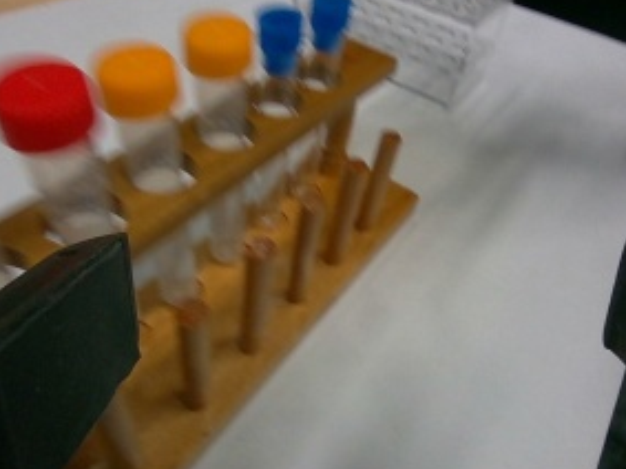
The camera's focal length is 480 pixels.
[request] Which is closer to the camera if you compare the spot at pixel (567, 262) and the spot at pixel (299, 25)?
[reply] spot at pixel (299, 25)
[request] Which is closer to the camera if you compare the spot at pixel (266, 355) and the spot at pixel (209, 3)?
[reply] spot at pixel (266, 355)
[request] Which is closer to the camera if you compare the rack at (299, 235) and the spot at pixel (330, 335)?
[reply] rack at (299, 235)
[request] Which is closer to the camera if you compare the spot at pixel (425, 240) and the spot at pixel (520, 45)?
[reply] spot at pixel (425, 240)
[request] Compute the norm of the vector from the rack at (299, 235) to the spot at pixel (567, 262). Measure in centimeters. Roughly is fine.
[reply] 18
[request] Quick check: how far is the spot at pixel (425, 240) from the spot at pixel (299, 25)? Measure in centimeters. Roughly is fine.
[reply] 15
